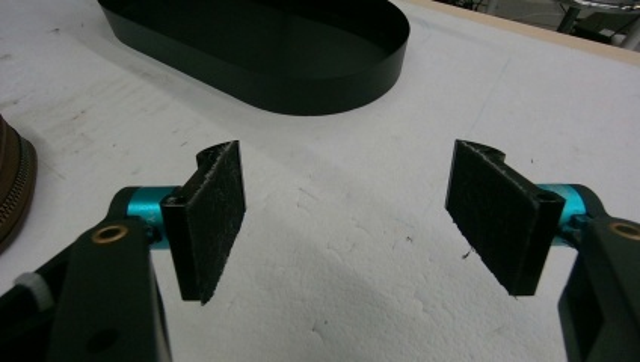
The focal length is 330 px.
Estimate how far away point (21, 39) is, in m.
0.296
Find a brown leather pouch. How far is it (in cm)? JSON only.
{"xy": [18, 159], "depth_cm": 17.7}
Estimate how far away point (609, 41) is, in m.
1.497
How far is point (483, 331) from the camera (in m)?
0.135
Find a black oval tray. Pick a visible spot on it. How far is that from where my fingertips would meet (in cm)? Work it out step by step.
Where the fingertips would meet: at (345, 199), depth ≈ 11.2 cm
Black oval tray: at (302, 56), depth ≈ 27.6 cm
Ahead = object depth − fingertip depth = 27.6 − 11.2 = 16.4 cm
Right of the fingertips ≈ -2.3 cm
Down from the fingertips ≈ -11.1 cm
Straight-line distance = √(ahead² + right² + down²) = √(16.4² + (-2.3)² + (-11.1)²) = 19.9 cm
